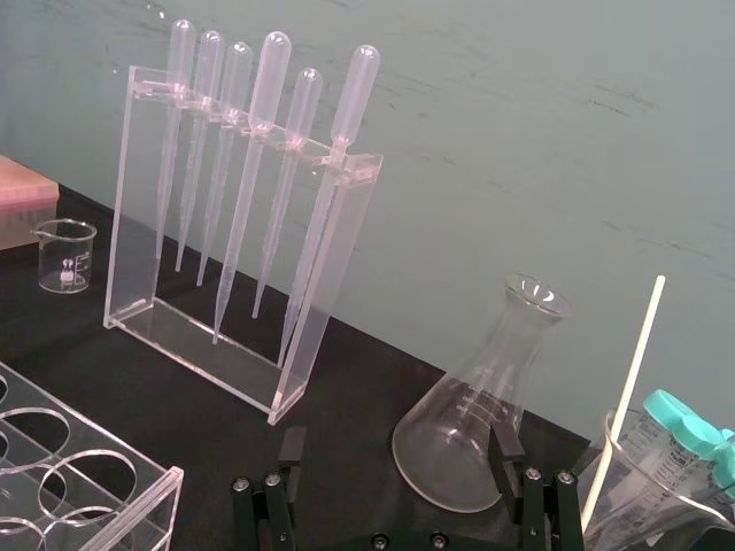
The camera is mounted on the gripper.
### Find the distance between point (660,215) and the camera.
562 millimetres

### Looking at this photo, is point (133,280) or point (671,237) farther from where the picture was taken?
point (671,237)

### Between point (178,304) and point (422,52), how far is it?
453 millimetres

